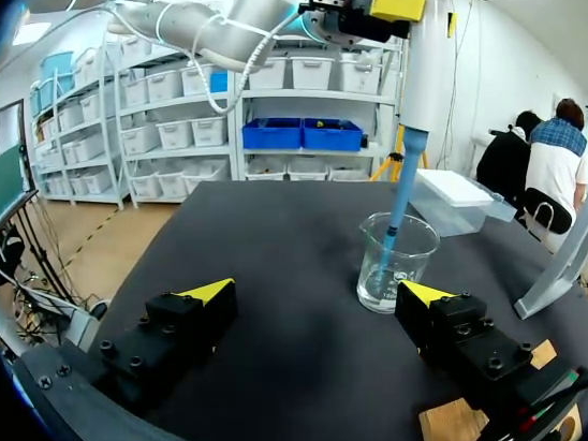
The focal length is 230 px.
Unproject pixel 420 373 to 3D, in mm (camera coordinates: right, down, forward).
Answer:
(99, 131, 134)

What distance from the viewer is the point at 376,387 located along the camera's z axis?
5.21 inches

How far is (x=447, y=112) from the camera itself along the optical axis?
1.745m

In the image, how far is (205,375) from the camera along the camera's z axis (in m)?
0.144

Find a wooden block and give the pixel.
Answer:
[453,429]

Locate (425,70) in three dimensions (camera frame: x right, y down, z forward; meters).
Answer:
(0.080, -0.094, 0.101)

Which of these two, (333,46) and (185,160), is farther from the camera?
(185,160)

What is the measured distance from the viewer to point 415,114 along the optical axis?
0.385ft

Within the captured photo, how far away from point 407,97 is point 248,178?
166.8cm

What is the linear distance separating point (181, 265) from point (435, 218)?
1.214ft

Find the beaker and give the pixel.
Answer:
[397, 262]

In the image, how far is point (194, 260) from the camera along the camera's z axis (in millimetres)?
265

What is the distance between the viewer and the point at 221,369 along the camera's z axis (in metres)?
0.150

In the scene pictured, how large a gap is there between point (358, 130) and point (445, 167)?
52.56 inches

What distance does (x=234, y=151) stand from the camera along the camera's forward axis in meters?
1.612

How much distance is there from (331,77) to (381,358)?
1.799 meters

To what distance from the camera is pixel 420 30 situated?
0.089 meters

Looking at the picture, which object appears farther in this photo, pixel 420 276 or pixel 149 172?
pixel 149 172
